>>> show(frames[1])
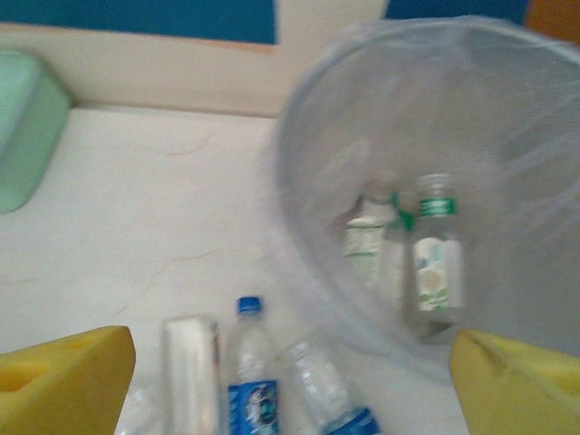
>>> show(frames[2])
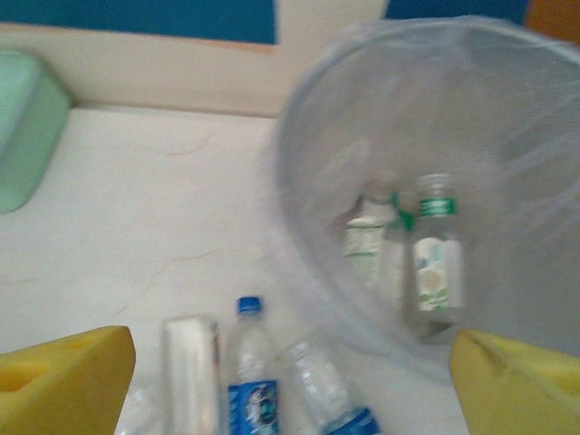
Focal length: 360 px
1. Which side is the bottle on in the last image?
right
